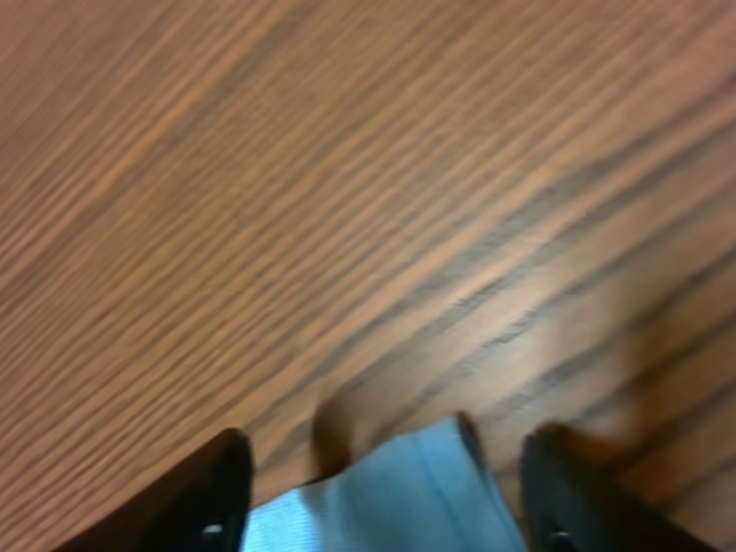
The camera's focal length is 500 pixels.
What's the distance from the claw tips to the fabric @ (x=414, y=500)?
0.8 in.
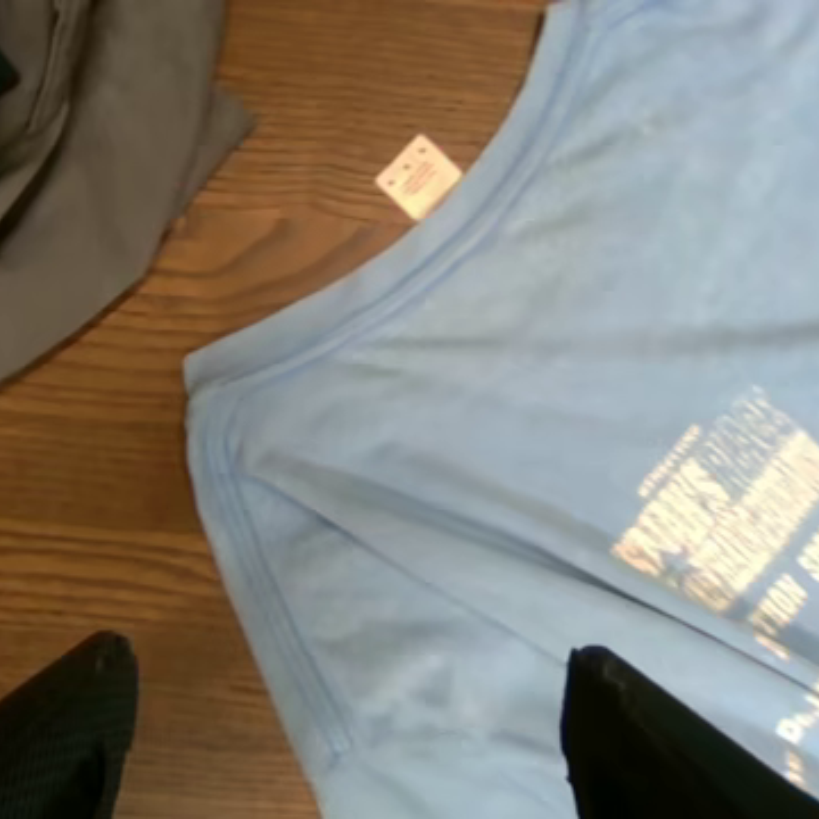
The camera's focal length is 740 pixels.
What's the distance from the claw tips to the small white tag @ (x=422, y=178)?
8.9 in.
